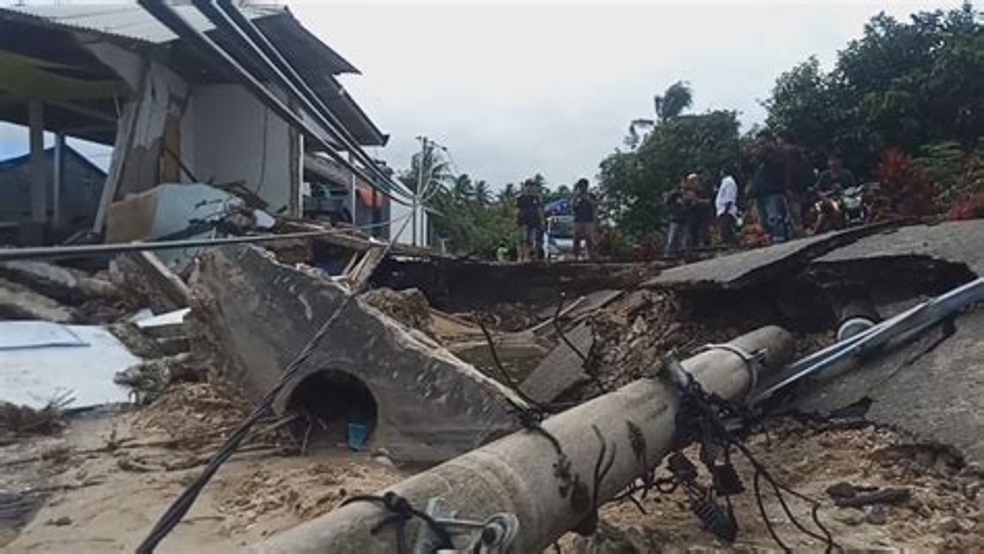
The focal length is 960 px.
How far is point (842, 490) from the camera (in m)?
3.592
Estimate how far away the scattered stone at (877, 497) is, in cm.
343.4
